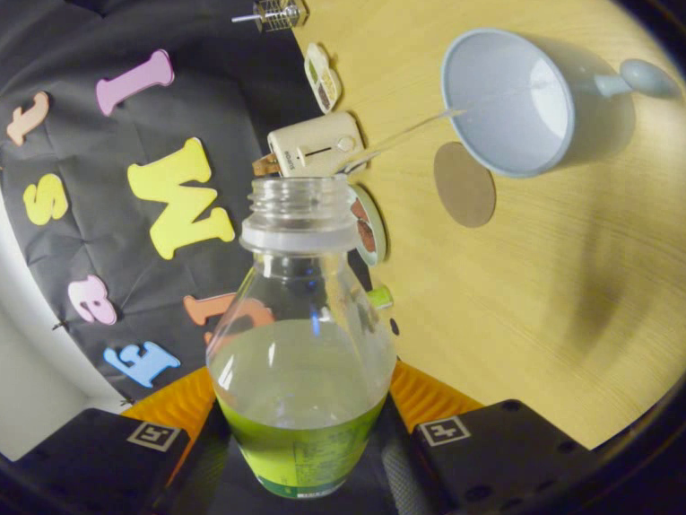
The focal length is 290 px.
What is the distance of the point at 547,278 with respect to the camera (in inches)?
8.68

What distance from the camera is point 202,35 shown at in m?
0.514

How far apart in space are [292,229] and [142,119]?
2.967 feet

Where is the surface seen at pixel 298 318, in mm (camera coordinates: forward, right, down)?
(85, -13, 21)

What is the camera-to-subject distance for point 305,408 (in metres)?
0.081

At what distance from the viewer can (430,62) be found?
0.247 metres

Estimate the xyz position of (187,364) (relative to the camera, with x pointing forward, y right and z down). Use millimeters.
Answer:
(1001, -623, 531)

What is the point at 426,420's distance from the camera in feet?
0.275

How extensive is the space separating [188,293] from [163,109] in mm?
696

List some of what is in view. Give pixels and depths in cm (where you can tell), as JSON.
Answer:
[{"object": "small dish", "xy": [323, 76], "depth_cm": 51.5}, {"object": "clear little jar", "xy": [279, 13]}, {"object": "pale blue cup", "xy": [510, 101]}, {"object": "clear plastic bottle", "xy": [299, 339]}, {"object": "wooden table", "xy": [573, 294]}, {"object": "cream box-shaped appliance", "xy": [315, 144], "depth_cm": 44.5}]

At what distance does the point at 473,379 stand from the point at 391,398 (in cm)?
43.8

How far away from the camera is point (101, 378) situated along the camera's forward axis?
39.62 inches

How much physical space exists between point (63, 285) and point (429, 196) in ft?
4.587

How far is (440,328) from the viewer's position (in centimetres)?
55.6

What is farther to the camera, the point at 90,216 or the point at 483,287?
the point at 90,216

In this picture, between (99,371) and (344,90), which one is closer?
(344,90)

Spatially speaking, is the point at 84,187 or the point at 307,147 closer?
the point at 307,147

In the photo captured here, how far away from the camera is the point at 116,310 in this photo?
2.855ft
